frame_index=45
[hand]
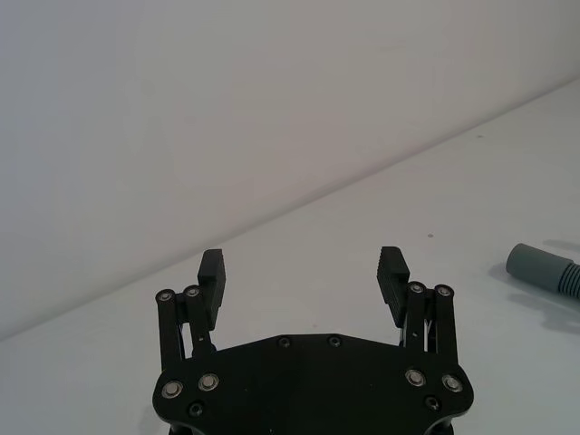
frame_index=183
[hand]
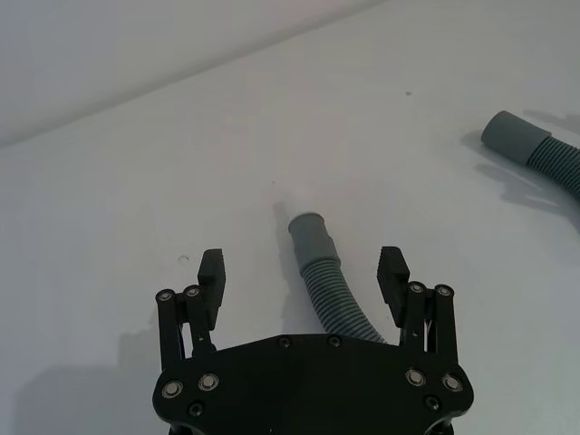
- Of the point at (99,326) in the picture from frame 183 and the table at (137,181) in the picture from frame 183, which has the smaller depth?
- Of the point at (99,326) in the picture from frame 183 and the table at (137,181) in the picture from frame 183, the lower depth value goes to the point at (99,326) in the picture from frame 183.
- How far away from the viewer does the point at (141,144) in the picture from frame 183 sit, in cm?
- In camera coordinates, the point at (141,144) in the picture from frame 183 has a depth of 30.9 centimetres.
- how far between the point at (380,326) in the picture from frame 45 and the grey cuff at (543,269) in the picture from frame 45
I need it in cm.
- Straight-line distance, the point at (380,326) in the picture from frame 45 to the grey cuff at (543,269) in the picture from frame 45: 13.5 centimetres.
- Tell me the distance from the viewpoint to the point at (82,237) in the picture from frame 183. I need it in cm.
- From the lens, the point at (82,237) in the picture from frame 183 is about 25.6 centimetres away.
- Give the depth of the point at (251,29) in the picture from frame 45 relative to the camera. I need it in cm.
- The distance from the camera to the point at (251,29) in the picture from frame 45 is 33.6 centimetres.
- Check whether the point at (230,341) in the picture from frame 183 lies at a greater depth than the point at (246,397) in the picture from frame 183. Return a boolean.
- true
